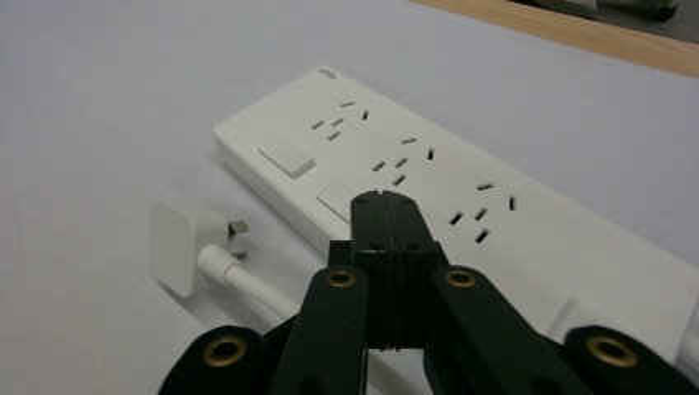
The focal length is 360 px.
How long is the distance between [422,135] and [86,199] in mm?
187

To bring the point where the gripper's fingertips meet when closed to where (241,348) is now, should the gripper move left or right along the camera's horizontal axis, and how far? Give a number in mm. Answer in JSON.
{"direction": "left", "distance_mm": 25}

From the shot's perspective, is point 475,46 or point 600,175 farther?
point 475,46

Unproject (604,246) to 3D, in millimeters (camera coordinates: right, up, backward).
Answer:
(101, -19, -141)

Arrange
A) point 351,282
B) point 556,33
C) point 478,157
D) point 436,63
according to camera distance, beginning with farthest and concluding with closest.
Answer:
point 556,33
point 436,63
point 478,157
point 351,282

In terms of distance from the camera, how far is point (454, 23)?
0.984ft

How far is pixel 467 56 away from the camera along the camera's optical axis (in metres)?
0.27

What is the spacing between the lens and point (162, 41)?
0.990 feet

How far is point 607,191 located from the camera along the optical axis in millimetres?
187

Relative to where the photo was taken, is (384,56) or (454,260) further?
(384,56)

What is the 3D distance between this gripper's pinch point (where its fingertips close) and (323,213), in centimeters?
4.8

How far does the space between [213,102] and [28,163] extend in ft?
0.38

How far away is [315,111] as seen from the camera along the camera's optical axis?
0.650 feet

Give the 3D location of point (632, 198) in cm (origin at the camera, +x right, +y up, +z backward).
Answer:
(14.6, -0.1, -18.4)

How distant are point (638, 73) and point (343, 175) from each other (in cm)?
23.1

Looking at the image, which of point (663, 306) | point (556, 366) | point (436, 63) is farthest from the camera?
point (436, 63)

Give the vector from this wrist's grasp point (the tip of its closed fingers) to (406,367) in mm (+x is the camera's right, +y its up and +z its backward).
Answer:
(12, -57, -19)

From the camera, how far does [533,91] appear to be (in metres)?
0.24

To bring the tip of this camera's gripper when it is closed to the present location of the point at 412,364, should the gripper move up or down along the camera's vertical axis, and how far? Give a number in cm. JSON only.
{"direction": "down", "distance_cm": 5.6}

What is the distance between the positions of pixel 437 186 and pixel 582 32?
10.59 inches

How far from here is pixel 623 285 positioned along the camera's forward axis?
13.0cm

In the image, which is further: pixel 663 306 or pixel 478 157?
pixel 478 157

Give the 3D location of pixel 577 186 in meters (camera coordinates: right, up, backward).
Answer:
(0.122, 0.005, -0.189)

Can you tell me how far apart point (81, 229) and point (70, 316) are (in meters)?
0.05

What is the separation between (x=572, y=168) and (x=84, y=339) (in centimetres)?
25.1

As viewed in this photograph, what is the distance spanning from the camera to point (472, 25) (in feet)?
0.97

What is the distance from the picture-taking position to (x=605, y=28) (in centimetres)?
32.0
